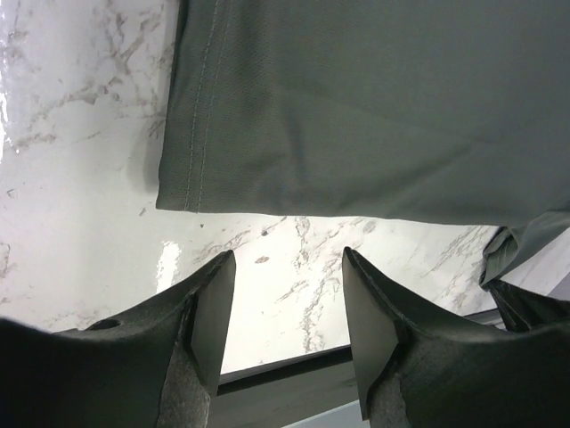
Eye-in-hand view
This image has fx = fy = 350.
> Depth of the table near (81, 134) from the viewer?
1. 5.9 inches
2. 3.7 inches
1
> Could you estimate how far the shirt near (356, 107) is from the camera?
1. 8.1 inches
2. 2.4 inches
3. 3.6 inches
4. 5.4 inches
1
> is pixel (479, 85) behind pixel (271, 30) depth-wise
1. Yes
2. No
1
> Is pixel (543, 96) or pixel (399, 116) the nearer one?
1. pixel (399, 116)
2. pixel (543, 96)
1
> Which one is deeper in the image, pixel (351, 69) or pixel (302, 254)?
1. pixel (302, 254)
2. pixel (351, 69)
1
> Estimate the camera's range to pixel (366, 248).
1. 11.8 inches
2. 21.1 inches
1
